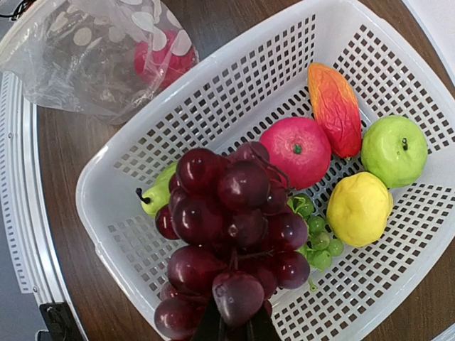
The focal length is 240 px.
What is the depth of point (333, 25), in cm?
21.9
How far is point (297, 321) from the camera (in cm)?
21.0
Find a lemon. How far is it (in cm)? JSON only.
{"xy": [360, 202], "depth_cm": 19.8}
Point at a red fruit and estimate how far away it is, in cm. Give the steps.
Location: (296, 142)
Endpoints: (275, 123), (323, 175)
Apparent size = √((323 - 275)² + (175 - 123)²) = 71 px
Real size ≈ 6.6 cm
Depth = focal length × real size / apparent size = 240 × 6.6 / 71 = 22.3 cm
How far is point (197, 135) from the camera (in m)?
0.243
